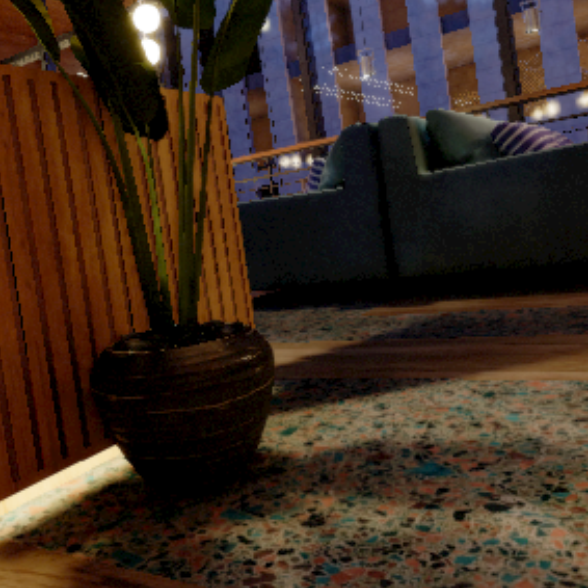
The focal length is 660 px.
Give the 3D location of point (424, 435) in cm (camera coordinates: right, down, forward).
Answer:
(24, 26, 132)

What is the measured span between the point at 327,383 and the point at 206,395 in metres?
0.80

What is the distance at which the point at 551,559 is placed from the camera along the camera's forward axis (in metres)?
0.84

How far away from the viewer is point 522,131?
3.19 meters

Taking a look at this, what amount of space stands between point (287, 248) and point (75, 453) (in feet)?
7.72

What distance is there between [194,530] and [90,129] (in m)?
0.81

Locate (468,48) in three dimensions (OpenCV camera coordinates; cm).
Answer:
(662, -956, 2625)

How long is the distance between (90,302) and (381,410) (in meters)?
0.68

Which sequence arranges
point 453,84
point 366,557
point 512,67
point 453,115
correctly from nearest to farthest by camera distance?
1. point 366,557
2. point 453,115
3. point 512,67
4. point 453,84

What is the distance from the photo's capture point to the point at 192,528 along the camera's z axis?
1015 mm

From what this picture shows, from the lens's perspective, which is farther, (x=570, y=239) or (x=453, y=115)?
(x=453, y=115)

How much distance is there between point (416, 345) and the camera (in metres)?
2.15

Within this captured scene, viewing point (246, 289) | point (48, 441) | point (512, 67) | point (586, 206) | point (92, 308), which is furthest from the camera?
point (512, 67)

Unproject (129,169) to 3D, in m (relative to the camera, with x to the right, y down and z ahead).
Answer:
(-0.29, -0.22, 1.12)

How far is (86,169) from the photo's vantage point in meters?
1.32

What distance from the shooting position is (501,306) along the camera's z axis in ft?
8.82

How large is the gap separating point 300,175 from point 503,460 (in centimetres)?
2553

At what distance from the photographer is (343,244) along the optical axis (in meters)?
3.35

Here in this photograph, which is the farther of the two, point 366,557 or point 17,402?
point 17,402

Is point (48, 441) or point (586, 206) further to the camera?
point (586, 206)

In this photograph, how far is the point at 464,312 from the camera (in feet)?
8.71

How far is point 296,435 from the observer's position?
140 centimetres

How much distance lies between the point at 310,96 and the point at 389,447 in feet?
20.8
